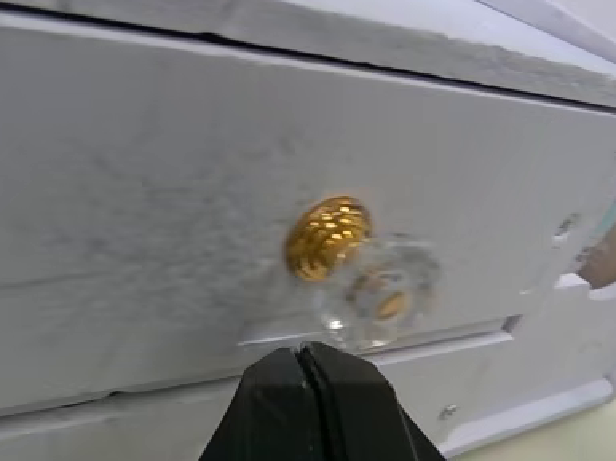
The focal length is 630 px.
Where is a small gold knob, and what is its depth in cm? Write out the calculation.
Position in the image: (324, 238)
Opposite edges: (292, 271), (360, 203)
Span in pixels = √((360 − 292)² + (271 − 203)²) = 96 px
Actual span ≈ 1.4 cm
Distance = focal length × actual span ÷ span in pixels = 630 × 1.4 ÷ 96 = 9.2 cm
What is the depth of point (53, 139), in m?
0.064
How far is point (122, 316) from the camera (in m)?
0.084
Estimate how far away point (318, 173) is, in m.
0.085
